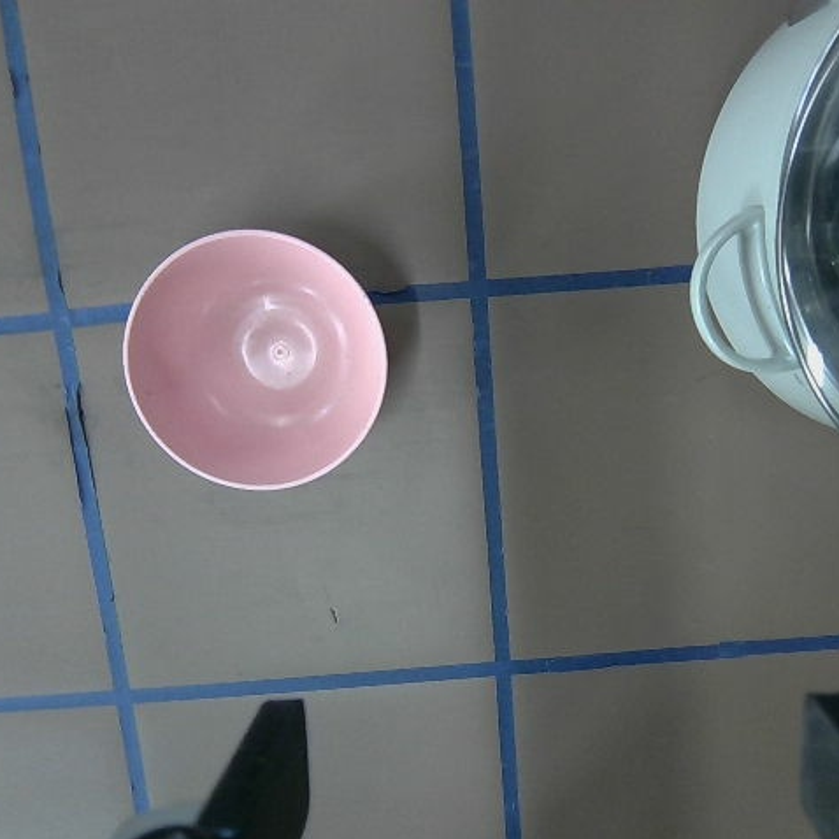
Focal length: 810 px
Width-wise, the pink bowl comes in at 0.135 m.
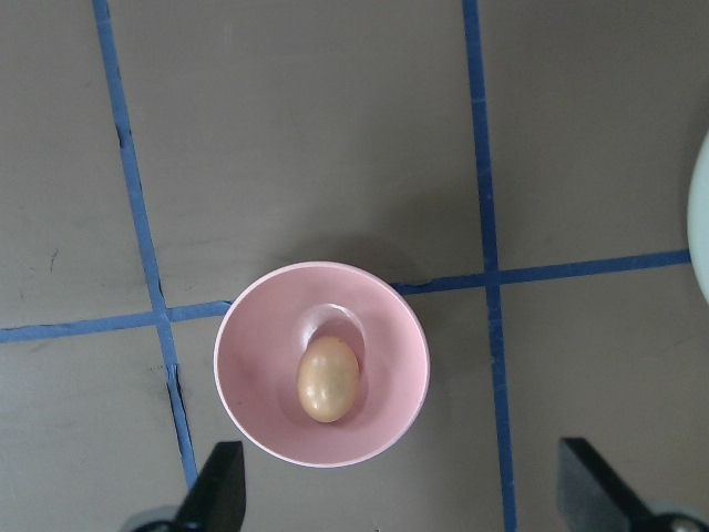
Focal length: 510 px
Width-wise, the egg comes in at 0.042 m.
